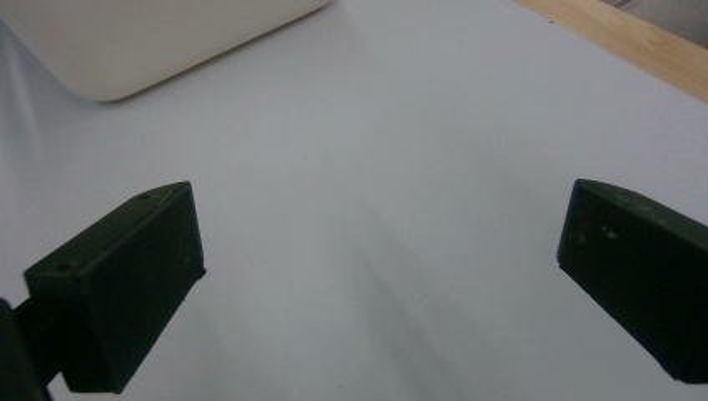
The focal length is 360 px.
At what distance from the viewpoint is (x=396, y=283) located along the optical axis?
19.4cm

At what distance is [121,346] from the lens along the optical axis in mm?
63

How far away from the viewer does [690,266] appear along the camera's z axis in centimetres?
6.2

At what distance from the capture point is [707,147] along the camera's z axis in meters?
0.234

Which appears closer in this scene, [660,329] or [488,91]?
[660,329]

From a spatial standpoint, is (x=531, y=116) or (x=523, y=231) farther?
(x=531, y=116)

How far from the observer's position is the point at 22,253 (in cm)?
21.3

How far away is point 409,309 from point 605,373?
0.092 meters

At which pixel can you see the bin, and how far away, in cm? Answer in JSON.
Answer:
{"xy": [151, 32], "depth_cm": 24.7}

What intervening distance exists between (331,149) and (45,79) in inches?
10.22

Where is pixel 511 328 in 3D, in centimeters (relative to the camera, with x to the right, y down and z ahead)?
(7.8, 6.3, 17.8)

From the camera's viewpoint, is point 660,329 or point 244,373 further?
point 244,373

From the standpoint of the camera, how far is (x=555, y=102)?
26.2 centimetres

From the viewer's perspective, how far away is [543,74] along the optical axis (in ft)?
0.915

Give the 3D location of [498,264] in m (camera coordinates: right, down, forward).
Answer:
(0.079, 0.035, 0.196)

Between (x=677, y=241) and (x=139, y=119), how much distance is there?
0.308 meters

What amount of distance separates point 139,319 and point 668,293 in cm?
9.8

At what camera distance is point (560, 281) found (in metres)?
0.190
